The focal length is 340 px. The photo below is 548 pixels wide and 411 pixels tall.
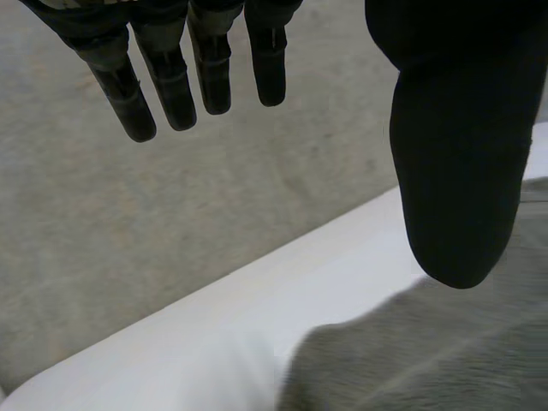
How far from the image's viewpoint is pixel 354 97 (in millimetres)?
713

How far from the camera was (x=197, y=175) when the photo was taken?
616 millimetres

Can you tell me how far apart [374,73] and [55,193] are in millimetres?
659

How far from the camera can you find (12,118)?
51.5 cm

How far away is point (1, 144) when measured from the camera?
1.682 feet

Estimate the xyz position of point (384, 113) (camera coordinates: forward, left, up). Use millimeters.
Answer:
(743, -244, 211)

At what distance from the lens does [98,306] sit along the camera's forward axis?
1.890ft

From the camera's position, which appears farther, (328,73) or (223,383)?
(328,73)

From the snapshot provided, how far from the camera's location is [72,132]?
1.781 ft

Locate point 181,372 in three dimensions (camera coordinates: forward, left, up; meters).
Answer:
(0.407, 0.113, -0.200)

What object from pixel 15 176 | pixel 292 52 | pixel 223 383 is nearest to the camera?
pixel 223 383

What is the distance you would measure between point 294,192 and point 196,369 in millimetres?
385

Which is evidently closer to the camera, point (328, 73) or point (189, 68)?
point (189, 68)

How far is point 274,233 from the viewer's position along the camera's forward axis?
26.58 inches

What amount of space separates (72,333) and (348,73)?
716 millimetres

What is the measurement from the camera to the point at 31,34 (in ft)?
1.685

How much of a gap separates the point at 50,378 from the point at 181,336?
22.5cm

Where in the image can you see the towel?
(428,360)
